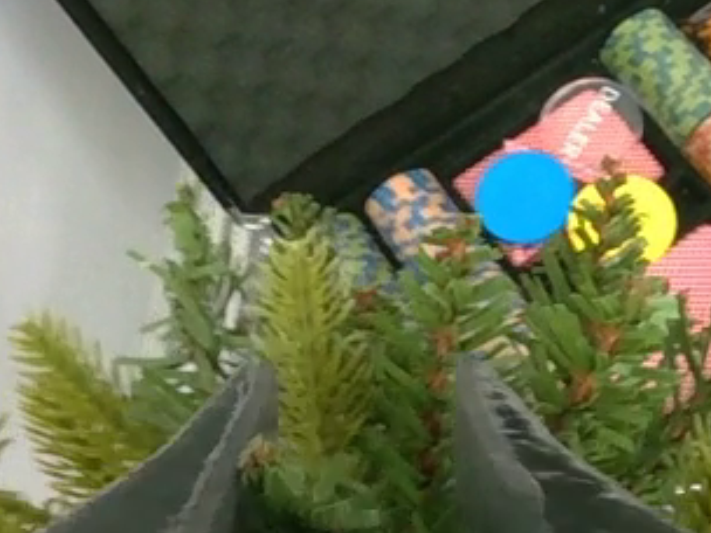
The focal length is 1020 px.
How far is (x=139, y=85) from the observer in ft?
1.51

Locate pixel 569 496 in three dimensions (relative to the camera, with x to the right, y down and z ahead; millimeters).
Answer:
(20, 22, 96)

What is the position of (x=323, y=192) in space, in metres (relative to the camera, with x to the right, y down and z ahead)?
(-0.016, -0.038, 0.524)

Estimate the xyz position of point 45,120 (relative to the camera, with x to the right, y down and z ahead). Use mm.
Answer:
(-154, -73, 506)

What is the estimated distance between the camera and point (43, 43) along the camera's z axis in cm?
50.6

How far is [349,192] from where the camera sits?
522 mm

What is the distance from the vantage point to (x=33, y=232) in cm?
49.8

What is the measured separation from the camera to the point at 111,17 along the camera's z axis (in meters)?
0.45

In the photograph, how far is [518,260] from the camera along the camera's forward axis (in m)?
0.50

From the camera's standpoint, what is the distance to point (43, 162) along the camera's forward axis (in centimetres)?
50.7

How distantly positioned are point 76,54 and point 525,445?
0.47 metres

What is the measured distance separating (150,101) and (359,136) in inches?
4.44

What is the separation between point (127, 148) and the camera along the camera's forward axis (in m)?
0.58

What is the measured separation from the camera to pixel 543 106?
1.709ft
